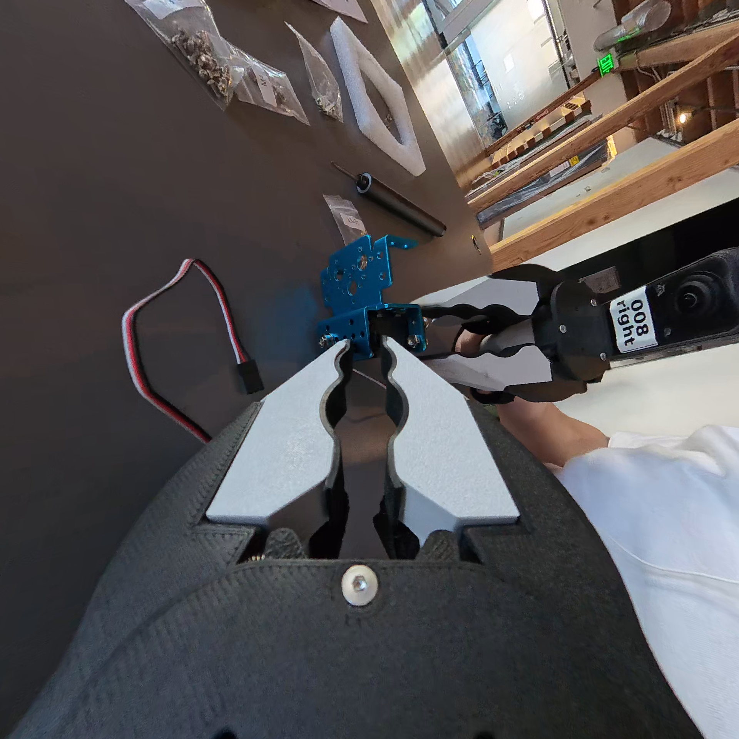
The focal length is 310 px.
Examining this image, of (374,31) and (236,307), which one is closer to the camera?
(236,307)

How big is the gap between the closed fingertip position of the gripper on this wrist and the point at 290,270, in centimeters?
6.9

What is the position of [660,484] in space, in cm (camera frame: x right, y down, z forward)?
(20.1, 7.9, 21.4)

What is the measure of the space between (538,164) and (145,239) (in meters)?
4.72

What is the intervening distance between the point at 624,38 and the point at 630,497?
7.45 meters

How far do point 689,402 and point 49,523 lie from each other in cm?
327.3

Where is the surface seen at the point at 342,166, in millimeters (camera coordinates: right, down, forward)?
(-23, -170, 260)

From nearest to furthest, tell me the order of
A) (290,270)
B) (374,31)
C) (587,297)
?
(290,270) → (587,297) → (374,31)

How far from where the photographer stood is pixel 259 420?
0.291ft

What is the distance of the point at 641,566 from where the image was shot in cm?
17.7

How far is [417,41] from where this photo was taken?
487.7cm

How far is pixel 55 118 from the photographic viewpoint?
112mm

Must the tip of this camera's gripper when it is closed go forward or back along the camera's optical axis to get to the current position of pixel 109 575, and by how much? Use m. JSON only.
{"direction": "back", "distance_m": 0.096}

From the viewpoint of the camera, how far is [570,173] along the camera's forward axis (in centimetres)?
453.5

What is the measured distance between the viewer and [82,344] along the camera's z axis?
10.1 centimetres

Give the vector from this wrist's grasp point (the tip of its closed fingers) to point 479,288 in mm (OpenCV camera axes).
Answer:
(70, -36, 42)

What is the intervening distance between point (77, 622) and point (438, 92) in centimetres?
677.5

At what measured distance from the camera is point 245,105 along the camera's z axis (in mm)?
189

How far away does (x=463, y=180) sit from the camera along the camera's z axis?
4.77m

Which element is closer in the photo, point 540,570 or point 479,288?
point 540,570

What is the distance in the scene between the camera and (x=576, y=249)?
420.3 centimetres

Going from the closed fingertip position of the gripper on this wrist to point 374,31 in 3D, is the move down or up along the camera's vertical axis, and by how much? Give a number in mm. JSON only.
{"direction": "up", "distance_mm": 445}

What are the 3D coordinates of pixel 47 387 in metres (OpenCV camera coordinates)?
(-0.096, 0.005, 0.092)

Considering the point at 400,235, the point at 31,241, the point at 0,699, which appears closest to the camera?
the point at 0,699

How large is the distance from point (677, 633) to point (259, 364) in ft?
0.78

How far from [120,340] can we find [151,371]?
0.01 metres

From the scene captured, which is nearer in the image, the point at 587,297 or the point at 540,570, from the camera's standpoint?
the point at 540,570
